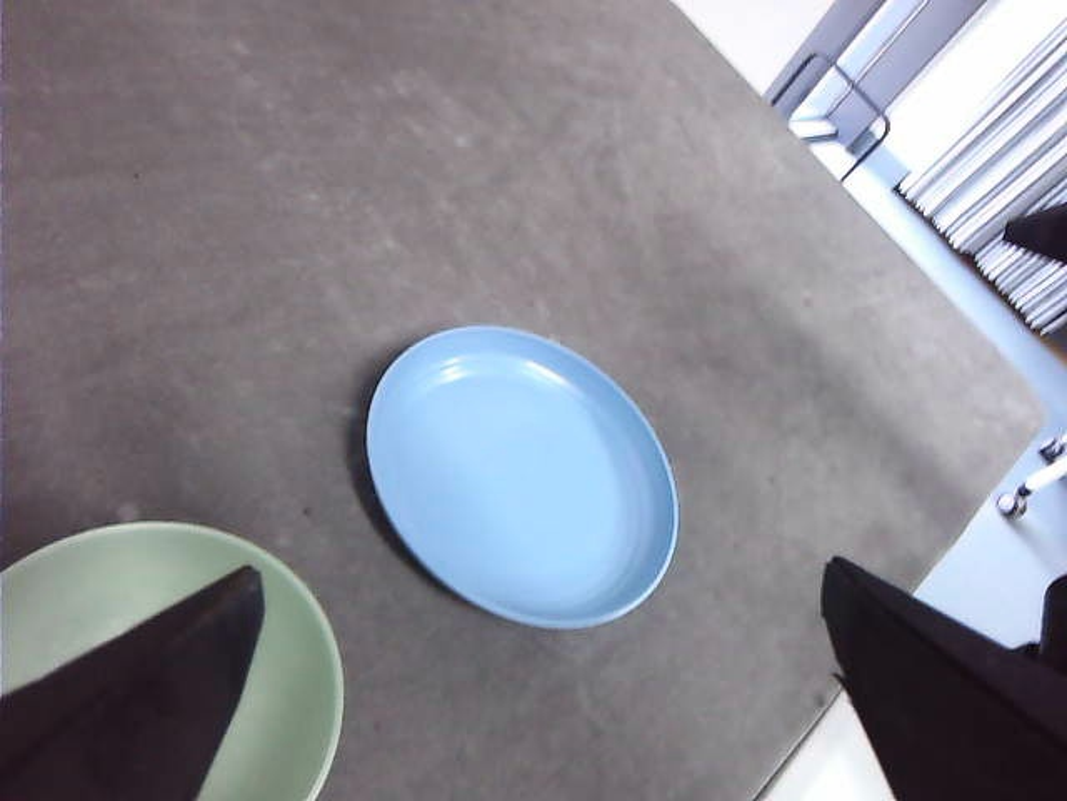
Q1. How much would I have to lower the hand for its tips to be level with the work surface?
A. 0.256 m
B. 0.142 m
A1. A. 0.256 m

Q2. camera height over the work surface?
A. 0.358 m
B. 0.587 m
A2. A. 0.358 m

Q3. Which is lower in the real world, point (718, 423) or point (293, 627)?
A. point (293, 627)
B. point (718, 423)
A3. B. point (718, 423)

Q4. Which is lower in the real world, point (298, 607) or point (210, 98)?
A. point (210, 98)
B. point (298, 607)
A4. A. point (210, 98)

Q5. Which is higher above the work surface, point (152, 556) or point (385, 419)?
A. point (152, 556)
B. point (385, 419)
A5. A. point (152, 556)

